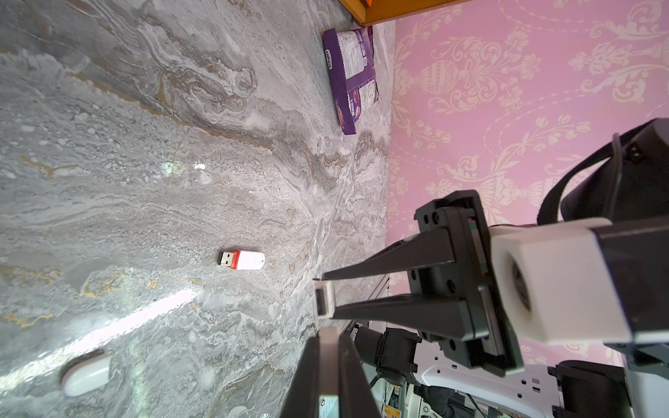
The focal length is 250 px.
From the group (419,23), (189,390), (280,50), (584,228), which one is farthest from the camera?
(419,23)

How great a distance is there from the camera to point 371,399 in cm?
6.5

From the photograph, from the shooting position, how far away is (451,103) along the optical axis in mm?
671

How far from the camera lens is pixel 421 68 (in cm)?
69.1

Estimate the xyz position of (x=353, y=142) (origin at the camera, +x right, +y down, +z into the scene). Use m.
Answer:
(0.035, -0.119, 0.474)

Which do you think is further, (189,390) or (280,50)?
(280,50)

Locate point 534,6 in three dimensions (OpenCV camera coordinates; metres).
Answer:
(0.455, -0.432, 0.568)

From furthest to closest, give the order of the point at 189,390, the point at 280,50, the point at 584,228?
the point at 280,50 > the point at 189,390 > the point at 584,228

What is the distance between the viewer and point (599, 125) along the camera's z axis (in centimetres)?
55.1

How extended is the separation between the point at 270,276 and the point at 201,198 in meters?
0.126

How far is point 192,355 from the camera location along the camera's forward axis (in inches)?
8.36

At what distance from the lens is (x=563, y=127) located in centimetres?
57.8

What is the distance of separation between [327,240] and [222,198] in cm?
22.2

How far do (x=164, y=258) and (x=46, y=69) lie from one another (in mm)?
121

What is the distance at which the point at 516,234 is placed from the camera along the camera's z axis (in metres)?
0.094

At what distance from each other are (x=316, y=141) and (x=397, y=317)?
0.867 ft

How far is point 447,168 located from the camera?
2.298 ft

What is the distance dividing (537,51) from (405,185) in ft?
1.364

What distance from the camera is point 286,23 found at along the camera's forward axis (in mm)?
279

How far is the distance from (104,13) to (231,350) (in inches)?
10.59

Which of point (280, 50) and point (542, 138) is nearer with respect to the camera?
point (280, 50)

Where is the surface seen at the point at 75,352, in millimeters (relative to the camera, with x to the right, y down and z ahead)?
(-155, 80, 144)
